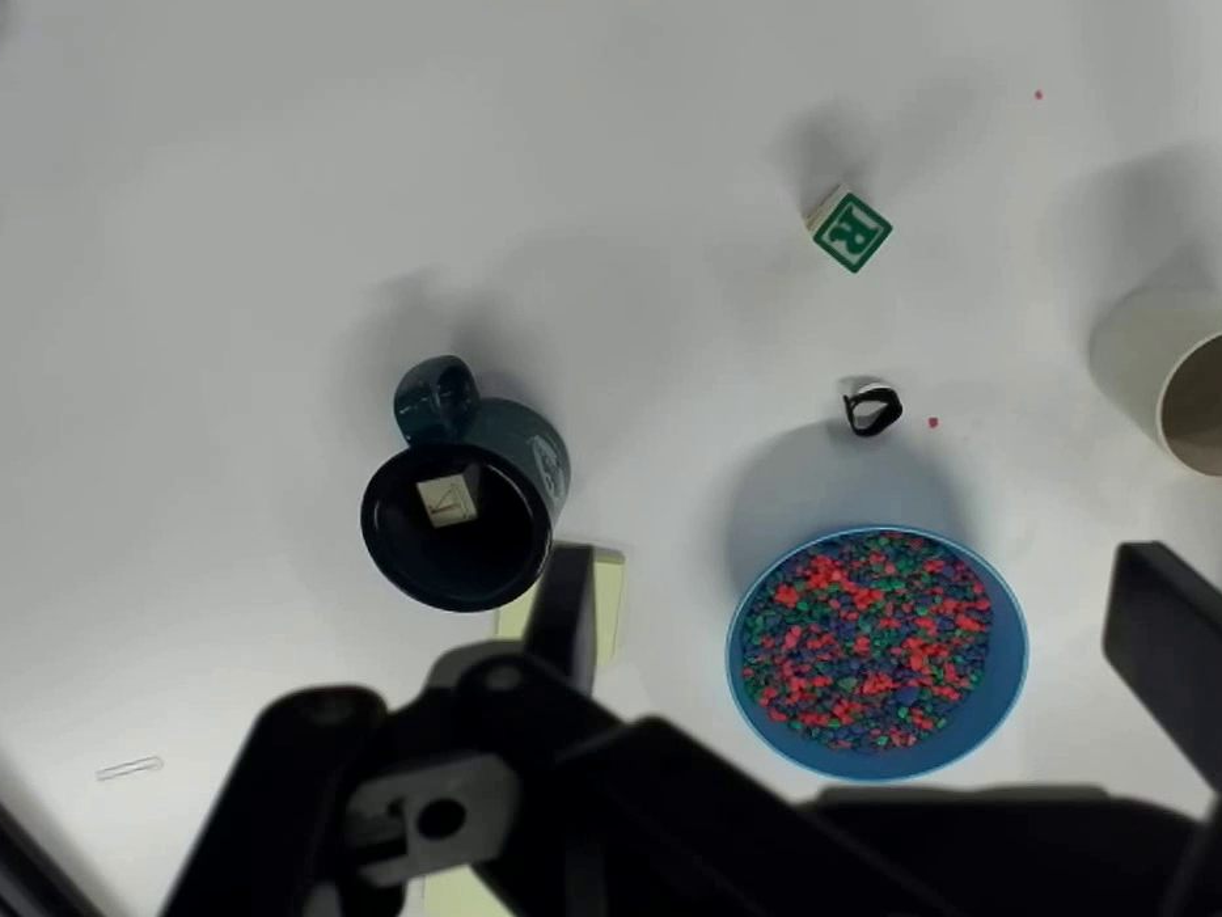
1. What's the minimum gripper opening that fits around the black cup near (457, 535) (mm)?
Close to 96mm.
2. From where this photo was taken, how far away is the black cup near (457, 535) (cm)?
The black cup near (457, 535) sits about 57.8cm away.
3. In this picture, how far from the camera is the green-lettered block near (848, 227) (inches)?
The camera is 19.1in from the green-lettered block near (848, 227).
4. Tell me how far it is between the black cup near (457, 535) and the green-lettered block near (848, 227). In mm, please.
About 288mm.
